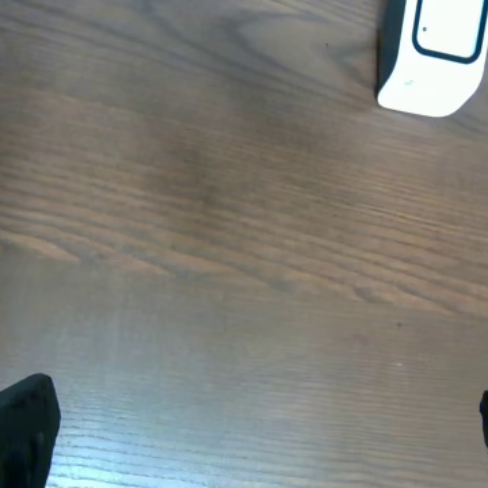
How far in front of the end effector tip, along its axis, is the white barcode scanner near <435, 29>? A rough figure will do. Something like 38cm.
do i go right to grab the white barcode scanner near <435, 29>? Yes.
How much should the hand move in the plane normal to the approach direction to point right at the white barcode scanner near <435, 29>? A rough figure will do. Move the gripper 15cm to the right and 7cm up.
